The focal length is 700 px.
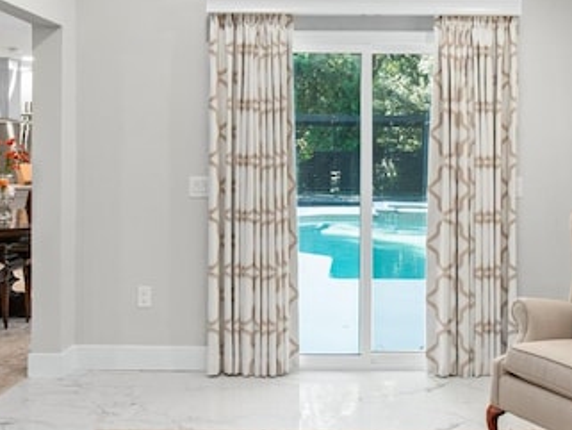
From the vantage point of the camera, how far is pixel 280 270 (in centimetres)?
429

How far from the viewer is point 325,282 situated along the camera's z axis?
176 inches

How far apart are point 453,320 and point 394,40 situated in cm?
175

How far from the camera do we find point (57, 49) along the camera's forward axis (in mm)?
4196

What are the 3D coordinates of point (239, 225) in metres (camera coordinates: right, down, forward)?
(-0.27, 0.06, 4.27)

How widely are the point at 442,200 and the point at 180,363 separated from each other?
186 centimetres

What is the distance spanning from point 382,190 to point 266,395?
1388 mm

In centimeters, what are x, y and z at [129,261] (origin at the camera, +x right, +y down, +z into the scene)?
(-93, 27, 444)

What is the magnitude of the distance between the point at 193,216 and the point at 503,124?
6.41 ft

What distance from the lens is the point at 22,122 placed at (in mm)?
9127

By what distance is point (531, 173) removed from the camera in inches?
164

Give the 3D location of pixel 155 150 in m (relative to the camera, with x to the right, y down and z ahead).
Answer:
(-0.78, -0.39, 4.37)

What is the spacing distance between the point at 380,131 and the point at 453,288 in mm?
1061

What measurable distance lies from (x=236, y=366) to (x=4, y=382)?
1.29m

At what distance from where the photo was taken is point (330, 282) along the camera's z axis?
445 cm

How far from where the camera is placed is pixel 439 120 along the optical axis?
4.12 m

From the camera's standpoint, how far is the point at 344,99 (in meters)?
4.35

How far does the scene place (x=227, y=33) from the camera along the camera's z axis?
13.8 feet
